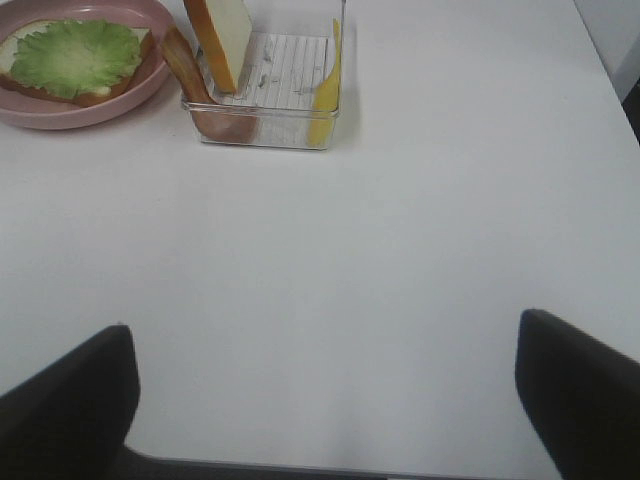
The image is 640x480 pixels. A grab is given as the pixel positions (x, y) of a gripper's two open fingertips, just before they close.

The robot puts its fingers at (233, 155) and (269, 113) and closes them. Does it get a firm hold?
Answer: Yes

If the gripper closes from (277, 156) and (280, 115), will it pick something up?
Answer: Yes

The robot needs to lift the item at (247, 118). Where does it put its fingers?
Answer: [[310, 83], [359, 86]]

